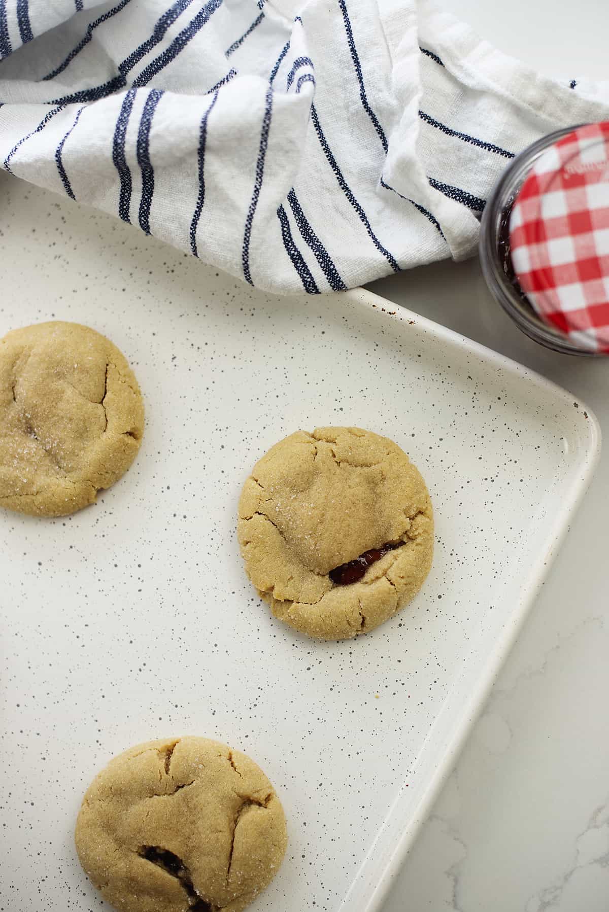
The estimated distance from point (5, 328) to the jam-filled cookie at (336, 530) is 17.0 cm.
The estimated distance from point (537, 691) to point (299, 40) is 28.1 cm.
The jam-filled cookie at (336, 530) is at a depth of 38.1 cm.
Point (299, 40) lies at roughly 37.8 cm from the camera.
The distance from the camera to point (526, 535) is 39.7 cm.
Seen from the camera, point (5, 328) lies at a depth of 42.1 cm.
